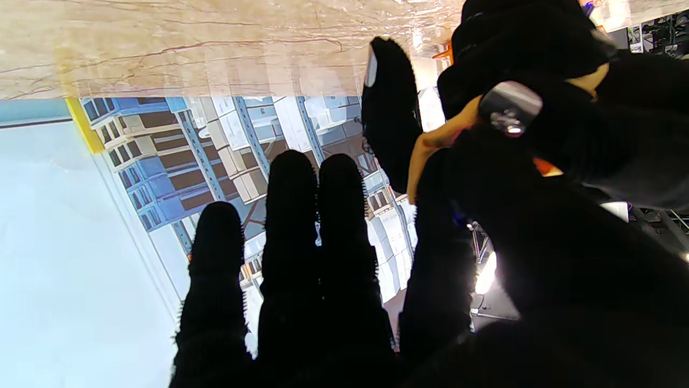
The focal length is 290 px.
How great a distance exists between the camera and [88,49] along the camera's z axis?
0.229 m

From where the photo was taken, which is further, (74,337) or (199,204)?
(199,204)

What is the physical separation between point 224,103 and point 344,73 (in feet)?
0.667

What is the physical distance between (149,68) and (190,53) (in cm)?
5.1

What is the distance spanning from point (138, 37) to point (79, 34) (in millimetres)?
37

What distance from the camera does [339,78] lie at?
526mm

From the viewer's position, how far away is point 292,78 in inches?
18.01

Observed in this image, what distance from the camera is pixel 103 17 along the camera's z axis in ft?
0.634

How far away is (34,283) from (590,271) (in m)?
0.430

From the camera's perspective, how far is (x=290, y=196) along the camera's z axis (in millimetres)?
103

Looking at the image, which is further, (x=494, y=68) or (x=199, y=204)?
(x=199, y=204)

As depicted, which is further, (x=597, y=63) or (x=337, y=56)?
(x=337, y=56)

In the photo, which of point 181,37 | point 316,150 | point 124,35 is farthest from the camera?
point 316,150

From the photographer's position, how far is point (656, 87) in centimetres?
11.4

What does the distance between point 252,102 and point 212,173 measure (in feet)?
0.521

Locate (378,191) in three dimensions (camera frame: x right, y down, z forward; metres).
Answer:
(0.090, -0.005, 0.778)

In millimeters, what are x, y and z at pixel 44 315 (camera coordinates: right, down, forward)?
(-299, 122, 287)

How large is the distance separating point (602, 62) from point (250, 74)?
14.53 inches

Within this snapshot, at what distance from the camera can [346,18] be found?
0.918 ft

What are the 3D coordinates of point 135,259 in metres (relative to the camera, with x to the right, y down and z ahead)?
(-0.251, 0.079, 0.351)

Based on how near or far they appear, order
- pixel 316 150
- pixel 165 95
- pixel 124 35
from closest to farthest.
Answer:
pixel 124 35 → pixel 165 95 → pixel 316 150

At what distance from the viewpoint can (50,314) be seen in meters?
0.291

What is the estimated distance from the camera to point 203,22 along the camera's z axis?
22.9cm
